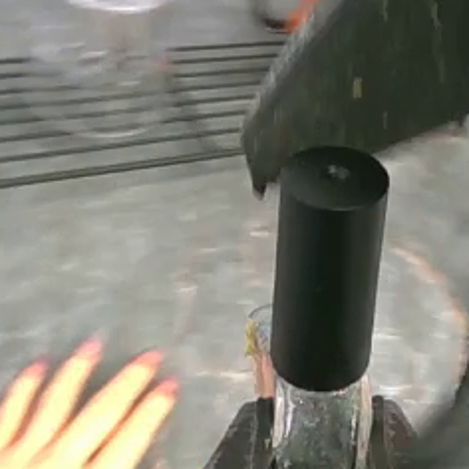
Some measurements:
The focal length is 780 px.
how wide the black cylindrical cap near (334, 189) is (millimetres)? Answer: 14 millimetres
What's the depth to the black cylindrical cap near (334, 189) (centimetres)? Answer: 10.0 centimetres
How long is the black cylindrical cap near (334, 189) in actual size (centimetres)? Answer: 3.6 centimetres
